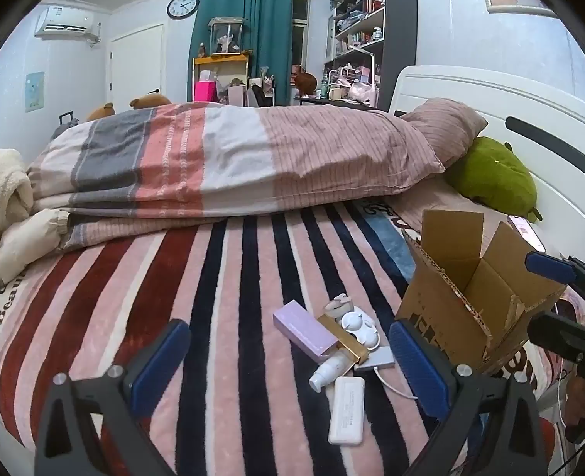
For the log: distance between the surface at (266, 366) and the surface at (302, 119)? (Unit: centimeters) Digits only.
58.5
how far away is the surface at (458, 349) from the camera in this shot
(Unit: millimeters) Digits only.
180
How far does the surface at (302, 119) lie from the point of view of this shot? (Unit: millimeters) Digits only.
589
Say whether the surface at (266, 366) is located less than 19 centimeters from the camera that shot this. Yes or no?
no
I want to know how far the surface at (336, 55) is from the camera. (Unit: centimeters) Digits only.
189.3
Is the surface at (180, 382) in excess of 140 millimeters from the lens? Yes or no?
yes
